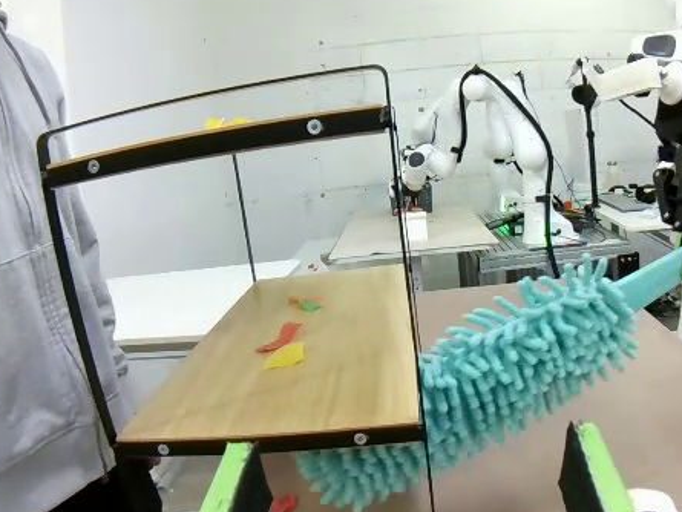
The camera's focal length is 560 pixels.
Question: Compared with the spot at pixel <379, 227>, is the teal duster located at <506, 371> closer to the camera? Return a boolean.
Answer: True

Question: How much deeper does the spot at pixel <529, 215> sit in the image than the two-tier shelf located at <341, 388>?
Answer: 168.6 cm

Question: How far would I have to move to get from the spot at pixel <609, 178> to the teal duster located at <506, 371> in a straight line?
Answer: 294.9 cm

